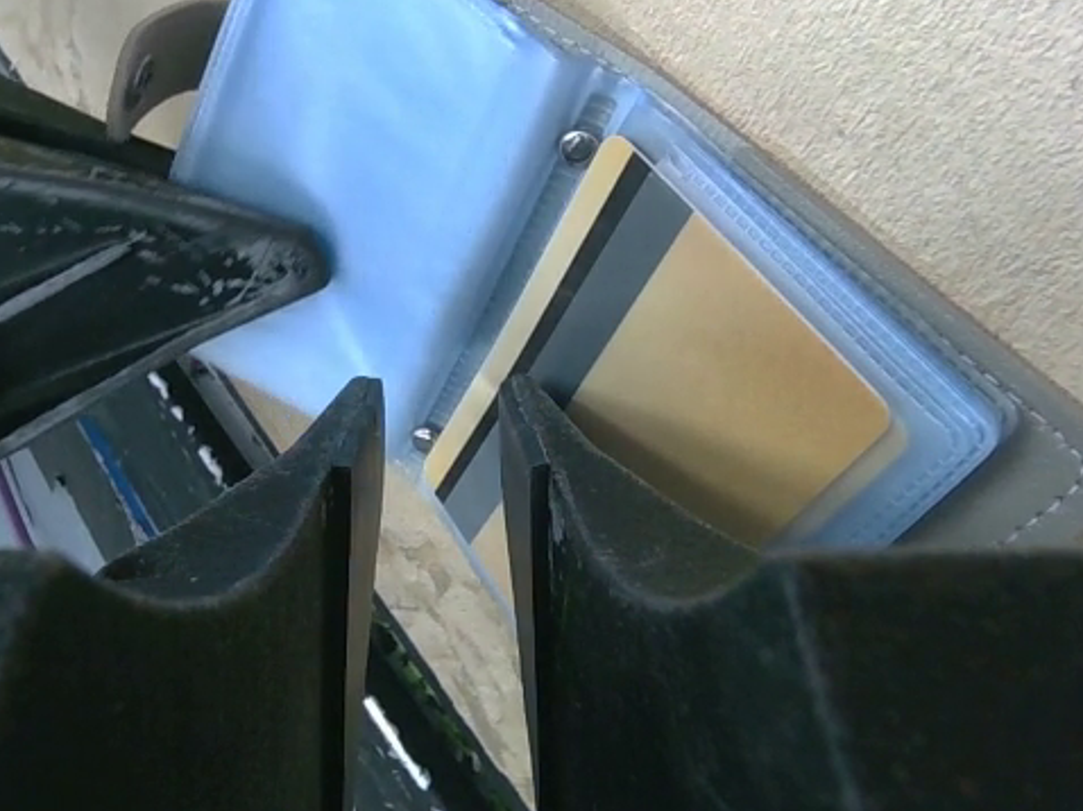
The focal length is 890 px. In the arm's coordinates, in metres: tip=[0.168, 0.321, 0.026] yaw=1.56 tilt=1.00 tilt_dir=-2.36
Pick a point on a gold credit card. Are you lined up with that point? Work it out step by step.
Gold credit card: pixel (719, 368)
Going straight down, the gripper lands at: (493, 377)
Gap right in the image ~ 0.044 m
Gap up in the image ~ 0.012 m
Image right, in the arm's axes = (cos(yaw), sin(yaw)) = (cos(1.56), sin(1.56)) = (0.011, 1.000)
Image up, in the arm's axes = (-sin(yaw), cos(yaw)) = (-1.000, 0.011)
Move = gap right * image right + gap up * image up = 0.044 * (0.011, 1.000) + 0.012 * (-1.000, 0.011) = (-0.012, 0.044) m
New position = tip + move = (0.168, 0.321) + (-0.012, 0.044) = (0.156, 0.365) m
Distance to move = sqrt((-0.012)**2 + 0.044**2) = 0.046 m
Lined up (within 0.02 m)? 0.046 >= 0.02, so no
